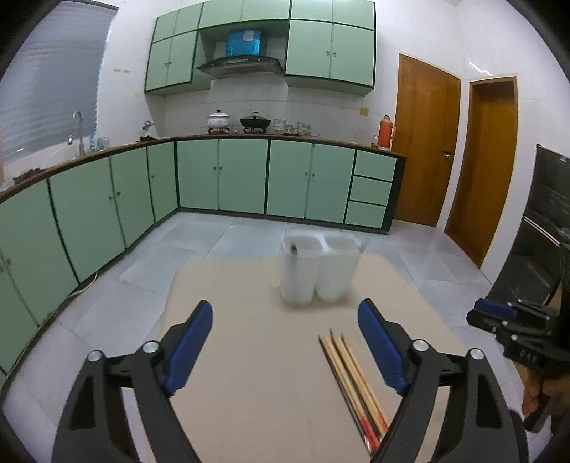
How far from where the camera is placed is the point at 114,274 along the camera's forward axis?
3.722 ft

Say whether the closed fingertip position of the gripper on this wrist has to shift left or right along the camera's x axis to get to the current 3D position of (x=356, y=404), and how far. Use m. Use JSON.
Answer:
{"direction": "right", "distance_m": 0.103}

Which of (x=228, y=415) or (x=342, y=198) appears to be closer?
(x=228, y=415)

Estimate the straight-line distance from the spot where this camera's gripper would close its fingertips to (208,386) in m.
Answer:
0.238

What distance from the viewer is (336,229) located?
1977mm

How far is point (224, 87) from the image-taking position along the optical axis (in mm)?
1933

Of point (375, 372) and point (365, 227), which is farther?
point (365, 227)

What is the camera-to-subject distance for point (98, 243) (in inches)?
41.27

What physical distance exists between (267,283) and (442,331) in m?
0.415

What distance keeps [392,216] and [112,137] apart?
9.134 feet

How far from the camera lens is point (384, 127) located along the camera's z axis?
1665 mm

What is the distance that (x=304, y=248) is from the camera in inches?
16.58

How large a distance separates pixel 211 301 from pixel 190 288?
0.062 m

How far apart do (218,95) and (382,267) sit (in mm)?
2458

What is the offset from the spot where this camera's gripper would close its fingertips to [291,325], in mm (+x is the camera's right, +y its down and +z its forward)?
(13, 116, 247)

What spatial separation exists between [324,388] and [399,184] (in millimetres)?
1895

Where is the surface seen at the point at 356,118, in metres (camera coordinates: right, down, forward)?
(0.759, -1.307, 1.959)

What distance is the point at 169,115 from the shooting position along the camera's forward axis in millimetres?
2117

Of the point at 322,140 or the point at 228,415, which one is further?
the point at 322,140

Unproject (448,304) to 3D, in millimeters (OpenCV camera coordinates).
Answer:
(1103, 419, 1121)

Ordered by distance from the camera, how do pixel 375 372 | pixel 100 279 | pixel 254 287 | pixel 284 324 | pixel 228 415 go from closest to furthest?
pixel 228 415 → pixel 375 372 → pixel 284 324 → pixel 254 287 → pixel 100 279

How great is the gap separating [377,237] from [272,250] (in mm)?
1012

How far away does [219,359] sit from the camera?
0.978 ft

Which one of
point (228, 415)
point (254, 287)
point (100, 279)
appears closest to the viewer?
point (228, 415)

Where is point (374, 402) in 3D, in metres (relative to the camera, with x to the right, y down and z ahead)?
(0.133, 0.236, 0.238)

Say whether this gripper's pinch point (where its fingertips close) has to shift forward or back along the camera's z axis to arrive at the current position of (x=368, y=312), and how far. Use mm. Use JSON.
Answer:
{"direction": "back", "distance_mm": 38}

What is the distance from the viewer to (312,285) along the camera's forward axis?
416 millimetres
